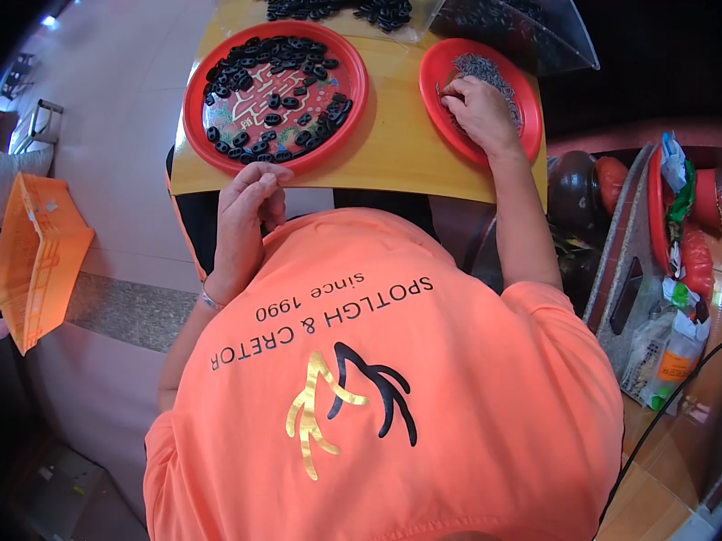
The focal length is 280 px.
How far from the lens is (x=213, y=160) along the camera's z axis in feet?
0.94

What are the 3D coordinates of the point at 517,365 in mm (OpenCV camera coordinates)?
(99, 59, 147)

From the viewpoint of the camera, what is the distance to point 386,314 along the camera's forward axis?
184 mm

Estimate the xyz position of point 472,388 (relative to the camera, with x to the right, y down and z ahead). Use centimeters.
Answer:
(6.6, 6.9, 14.3)

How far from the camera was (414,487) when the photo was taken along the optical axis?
4.45 inches

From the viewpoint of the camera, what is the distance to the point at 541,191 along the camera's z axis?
0.40 meters

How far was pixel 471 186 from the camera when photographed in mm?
376

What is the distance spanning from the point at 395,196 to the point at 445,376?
0.34 meters

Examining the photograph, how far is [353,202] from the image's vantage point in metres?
0.47

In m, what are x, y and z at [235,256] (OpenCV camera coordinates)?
(-0.117, -0.014, 0.242)

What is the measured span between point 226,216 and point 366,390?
7.50 inches

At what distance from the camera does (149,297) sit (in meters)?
0.81

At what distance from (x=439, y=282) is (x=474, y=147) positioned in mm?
262

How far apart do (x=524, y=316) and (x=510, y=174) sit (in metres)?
0.20

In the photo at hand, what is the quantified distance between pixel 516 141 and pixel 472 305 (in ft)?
0.80

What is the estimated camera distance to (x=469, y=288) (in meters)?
0.20

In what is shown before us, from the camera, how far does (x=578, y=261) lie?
881 millimetres
